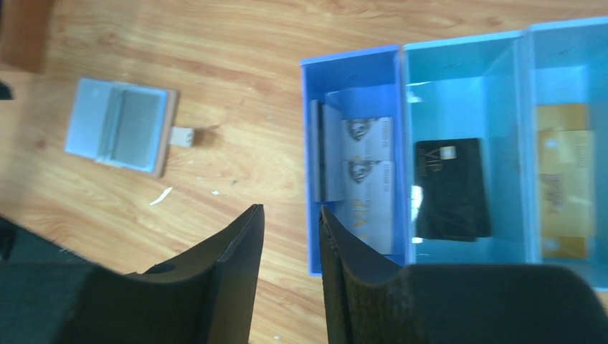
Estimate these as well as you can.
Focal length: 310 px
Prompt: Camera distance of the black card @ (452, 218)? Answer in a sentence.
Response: The z-distance from the camera to the black card @ (452, 218) is 270 millimeters.

